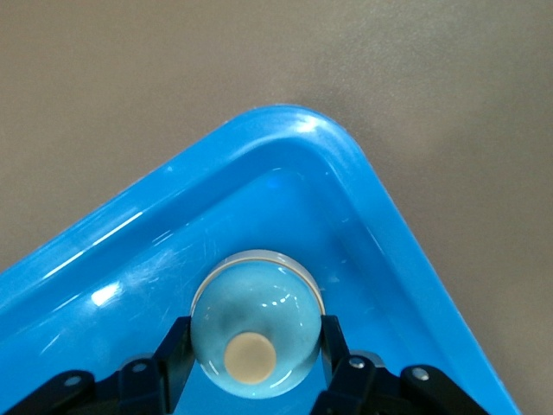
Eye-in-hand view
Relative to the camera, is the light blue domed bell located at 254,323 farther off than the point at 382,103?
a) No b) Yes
a)

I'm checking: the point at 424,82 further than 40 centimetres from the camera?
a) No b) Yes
a)

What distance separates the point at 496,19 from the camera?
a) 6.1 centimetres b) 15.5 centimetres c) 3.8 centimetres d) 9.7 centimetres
b)

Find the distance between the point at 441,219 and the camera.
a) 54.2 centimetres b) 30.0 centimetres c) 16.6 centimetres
c)

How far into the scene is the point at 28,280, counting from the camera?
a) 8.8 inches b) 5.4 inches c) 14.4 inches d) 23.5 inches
b)

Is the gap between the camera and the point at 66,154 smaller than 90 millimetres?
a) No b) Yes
a)

